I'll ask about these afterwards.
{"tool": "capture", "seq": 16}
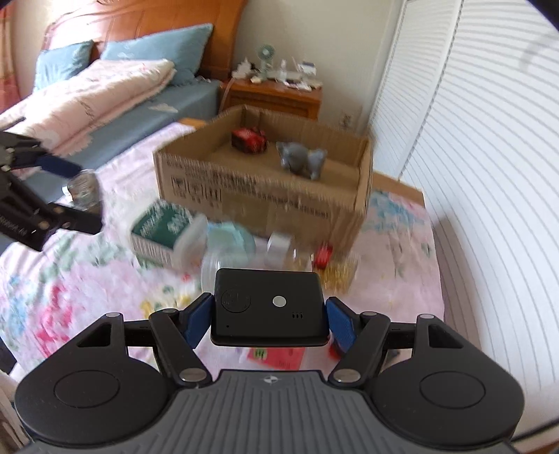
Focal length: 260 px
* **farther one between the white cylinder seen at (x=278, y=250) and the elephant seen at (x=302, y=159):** elephant
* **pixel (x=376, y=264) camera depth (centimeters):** 30.3
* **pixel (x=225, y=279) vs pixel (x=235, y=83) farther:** pixel (x=235, y=83)
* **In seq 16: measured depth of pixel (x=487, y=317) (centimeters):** 29.7
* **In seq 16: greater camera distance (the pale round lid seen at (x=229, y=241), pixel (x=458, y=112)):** pixel (x=458, y=112)
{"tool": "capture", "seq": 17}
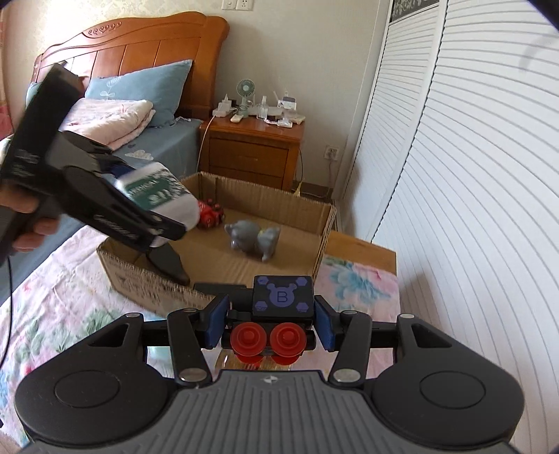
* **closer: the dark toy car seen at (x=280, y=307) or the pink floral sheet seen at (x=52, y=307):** dark toy car
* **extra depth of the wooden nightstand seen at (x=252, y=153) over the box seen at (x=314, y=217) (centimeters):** 72.5
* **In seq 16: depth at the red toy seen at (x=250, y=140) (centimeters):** 40.9
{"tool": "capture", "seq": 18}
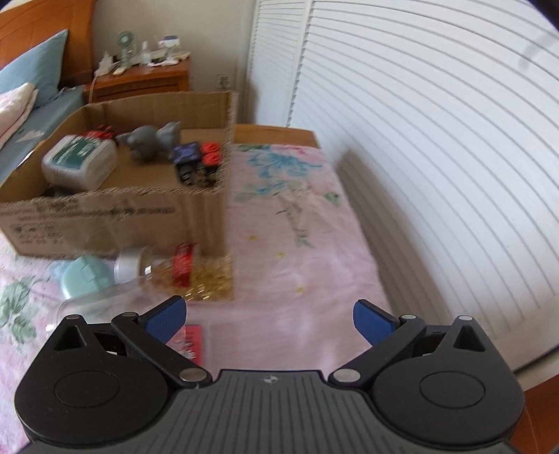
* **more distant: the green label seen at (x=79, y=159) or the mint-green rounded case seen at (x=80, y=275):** green label
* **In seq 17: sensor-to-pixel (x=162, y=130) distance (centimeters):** 105.2
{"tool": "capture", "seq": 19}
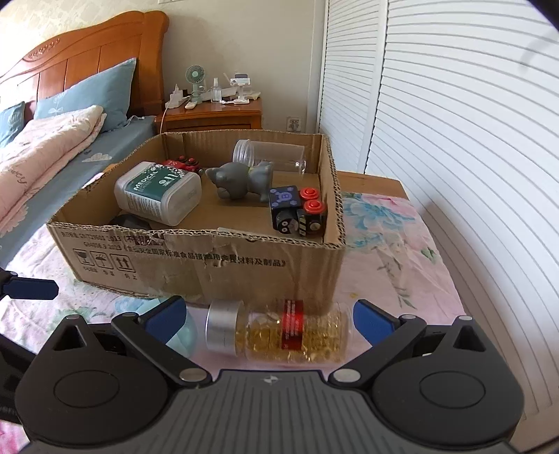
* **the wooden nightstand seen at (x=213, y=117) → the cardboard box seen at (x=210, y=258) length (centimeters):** 99.9
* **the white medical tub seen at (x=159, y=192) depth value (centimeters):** 23.6
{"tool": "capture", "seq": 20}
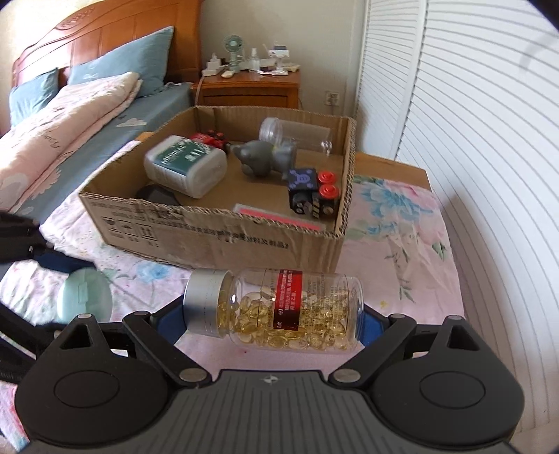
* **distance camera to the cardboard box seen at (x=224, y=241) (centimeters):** 19.2
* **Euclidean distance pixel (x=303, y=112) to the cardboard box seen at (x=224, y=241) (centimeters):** 24.6
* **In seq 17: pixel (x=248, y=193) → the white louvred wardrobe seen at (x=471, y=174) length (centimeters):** 40.4
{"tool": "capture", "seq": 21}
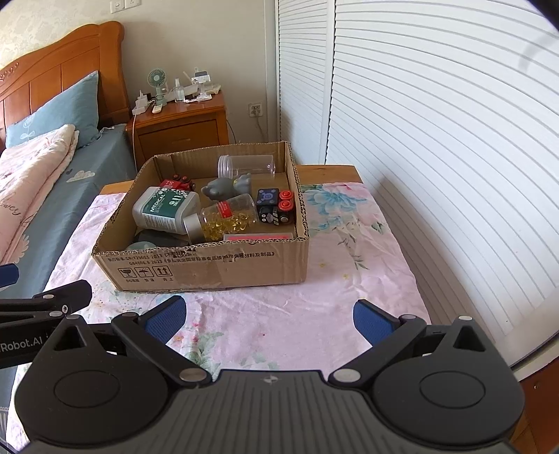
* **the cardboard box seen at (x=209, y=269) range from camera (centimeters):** 27.6
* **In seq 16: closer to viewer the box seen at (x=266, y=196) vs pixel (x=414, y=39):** box seen at (x=266, y=196)
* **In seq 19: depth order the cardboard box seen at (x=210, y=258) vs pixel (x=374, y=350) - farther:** cardboard box seen at (x=210, y=258)
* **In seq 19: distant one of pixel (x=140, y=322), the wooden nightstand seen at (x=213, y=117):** wooden nightstand seen at (x=213, y=117)
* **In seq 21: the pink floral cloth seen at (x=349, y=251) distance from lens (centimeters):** 34.2
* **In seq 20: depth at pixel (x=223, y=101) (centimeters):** 101.6
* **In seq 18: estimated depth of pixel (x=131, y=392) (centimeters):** 4.5
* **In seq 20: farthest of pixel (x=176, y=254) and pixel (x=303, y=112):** pixel (x=303, y=112)
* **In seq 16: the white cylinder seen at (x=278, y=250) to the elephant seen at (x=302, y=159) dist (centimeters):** 17.8
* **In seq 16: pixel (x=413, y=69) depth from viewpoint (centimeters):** 75.6
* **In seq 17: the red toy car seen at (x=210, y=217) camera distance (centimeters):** 40.6
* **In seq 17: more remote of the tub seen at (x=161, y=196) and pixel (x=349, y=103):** pixel (x=349, y=103)
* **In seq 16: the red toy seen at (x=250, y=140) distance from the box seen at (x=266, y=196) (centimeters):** 18.9
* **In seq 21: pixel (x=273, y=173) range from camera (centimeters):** 42.8
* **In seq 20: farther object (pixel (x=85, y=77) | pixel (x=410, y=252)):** pixel (x=85, y=77)
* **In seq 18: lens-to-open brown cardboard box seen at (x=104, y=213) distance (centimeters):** 16.8
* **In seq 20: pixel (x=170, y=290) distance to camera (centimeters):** 22.5
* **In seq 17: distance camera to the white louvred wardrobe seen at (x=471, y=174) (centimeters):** 34.9
